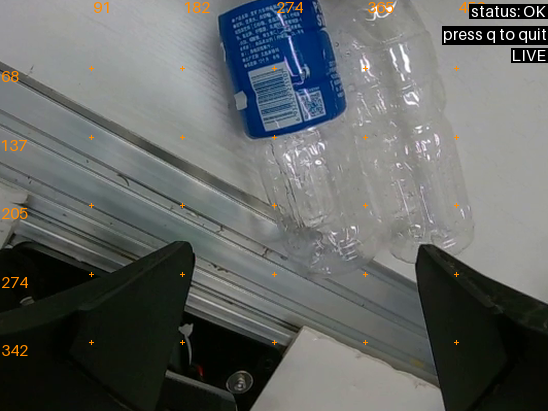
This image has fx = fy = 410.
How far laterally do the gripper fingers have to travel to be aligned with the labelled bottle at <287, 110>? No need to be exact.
Left: 1 centimetre.
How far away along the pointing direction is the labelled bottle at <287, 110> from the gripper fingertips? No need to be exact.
10 centimetres.
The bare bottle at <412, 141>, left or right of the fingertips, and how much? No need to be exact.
Right: 7 centimetres.
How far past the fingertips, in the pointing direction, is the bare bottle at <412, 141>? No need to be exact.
12 centimetres.
